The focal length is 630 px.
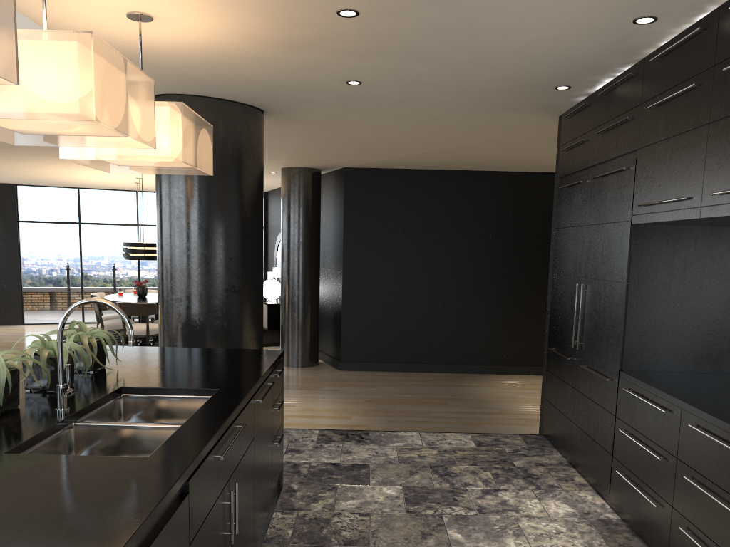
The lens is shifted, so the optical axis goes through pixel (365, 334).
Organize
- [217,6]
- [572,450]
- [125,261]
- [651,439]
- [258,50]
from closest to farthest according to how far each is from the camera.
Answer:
[217,6], [651,439], [258,50], [572,450], [125,261]

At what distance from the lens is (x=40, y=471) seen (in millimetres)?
1692

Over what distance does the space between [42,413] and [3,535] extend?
40.5 inches

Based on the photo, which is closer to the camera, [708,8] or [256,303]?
[708,8]

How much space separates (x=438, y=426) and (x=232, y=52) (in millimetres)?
3827

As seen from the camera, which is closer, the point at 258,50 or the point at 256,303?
the point at 258,50

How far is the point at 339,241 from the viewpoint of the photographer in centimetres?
856

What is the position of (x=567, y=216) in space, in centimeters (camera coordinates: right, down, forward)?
(147, -85, 457)

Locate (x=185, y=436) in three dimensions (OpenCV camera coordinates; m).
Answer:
(-0.58, 0.33, 2.03)

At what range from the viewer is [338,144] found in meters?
6.48

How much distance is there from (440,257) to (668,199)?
551 cm

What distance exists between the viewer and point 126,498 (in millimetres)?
1532

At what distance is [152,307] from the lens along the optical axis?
30.4 feet

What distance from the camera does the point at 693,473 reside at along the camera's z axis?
274 centimetres

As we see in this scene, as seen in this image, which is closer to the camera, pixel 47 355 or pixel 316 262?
pixel 47 355

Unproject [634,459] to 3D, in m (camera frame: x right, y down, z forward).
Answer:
(1.43, 0.66, 3.33)

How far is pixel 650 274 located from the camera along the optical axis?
11.4 ft

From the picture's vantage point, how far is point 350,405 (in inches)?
266

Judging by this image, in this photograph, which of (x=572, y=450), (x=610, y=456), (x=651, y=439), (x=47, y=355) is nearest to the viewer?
(x=47, y=355)

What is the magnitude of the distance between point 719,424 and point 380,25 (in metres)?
2.33

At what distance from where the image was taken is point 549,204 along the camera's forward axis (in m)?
8.36

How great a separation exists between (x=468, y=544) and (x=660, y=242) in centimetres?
193

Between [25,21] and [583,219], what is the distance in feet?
12.9
